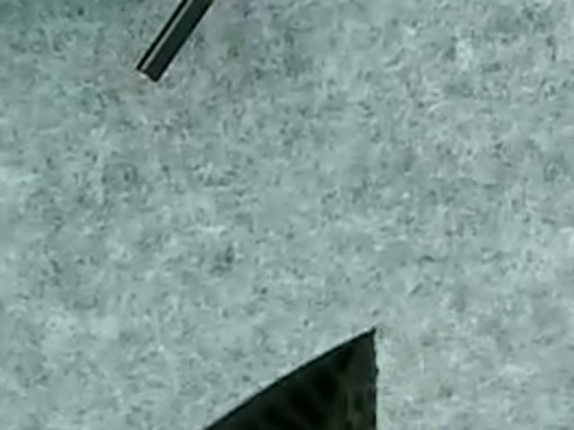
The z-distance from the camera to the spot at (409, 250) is 20 centimetres.
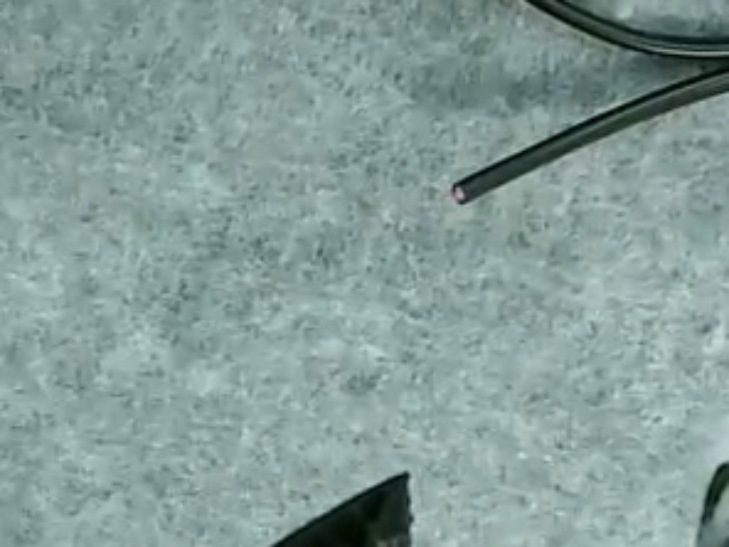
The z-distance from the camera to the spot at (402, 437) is 20 centimetres.
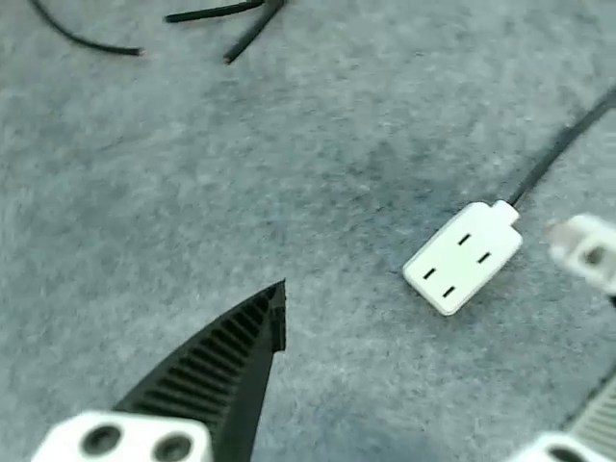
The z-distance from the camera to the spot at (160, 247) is 24 centimetres.
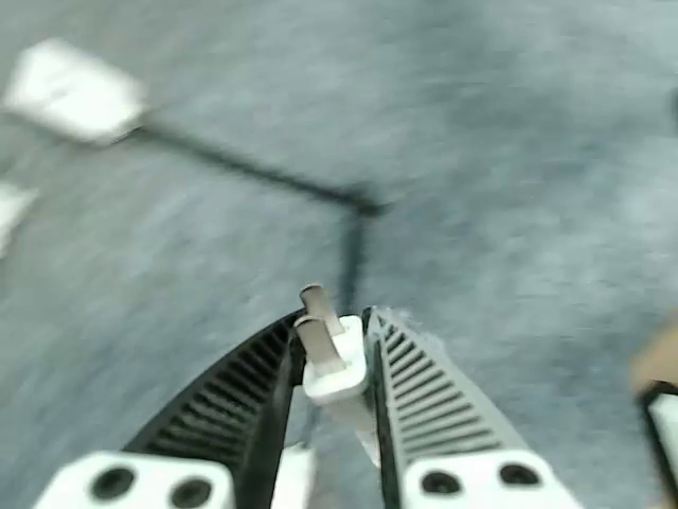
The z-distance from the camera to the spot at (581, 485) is 23 centimetres.
